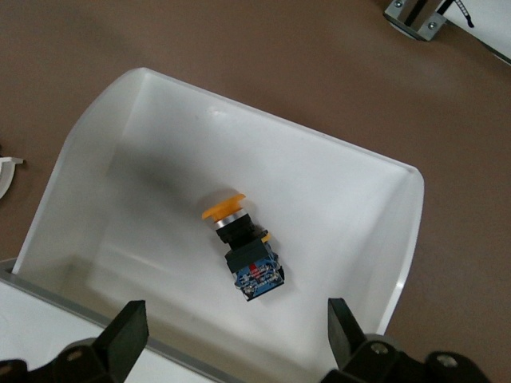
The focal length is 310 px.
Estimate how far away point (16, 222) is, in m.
0.52
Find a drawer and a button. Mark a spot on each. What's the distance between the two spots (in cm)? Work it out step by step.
Drawer: pixel (399, 239), depth: about 22.3 cm
Button: pixel (239, 242), depth: about 23.8 cm
Gap across the image: about 11.7 cm
Depth gap = 23.8 - 22.3 = 1.5 cm
Total distance = sqrt(gap across the image^2 + depth gap^2) = sqrt(11.7^2 + 1.5^2) = 11.8 cm
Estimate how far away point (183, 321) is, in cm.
26.1
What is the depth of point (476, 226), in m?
0.44
